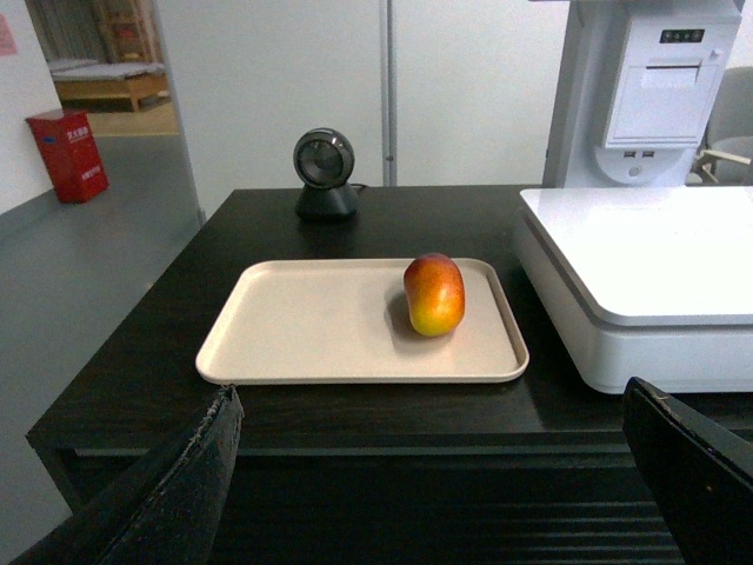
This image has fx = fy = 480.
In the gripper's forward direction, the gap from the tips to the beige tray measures 320 mm.
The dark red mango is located 346 mm from the end effector's fingertips.
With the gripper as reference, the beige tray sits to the left.
